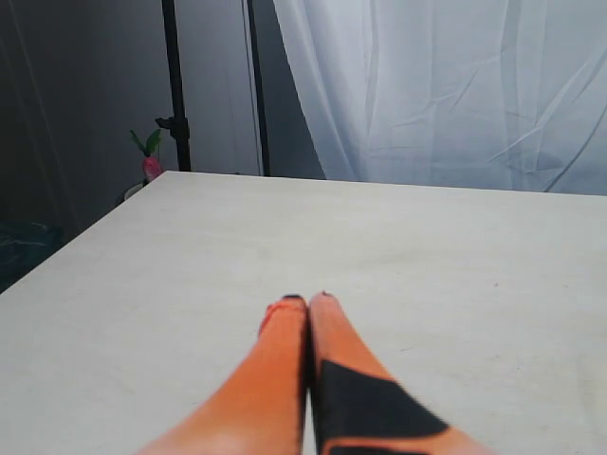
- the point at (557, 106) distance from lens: 686 millimeters
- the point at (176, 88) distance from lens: 751 millimeters
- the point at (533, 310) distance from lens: 428 millimeters
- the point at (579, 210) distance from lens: 595 millimeters
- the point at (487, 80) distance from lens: 691 millimeters
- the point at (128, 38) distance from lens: 1165 millimeters
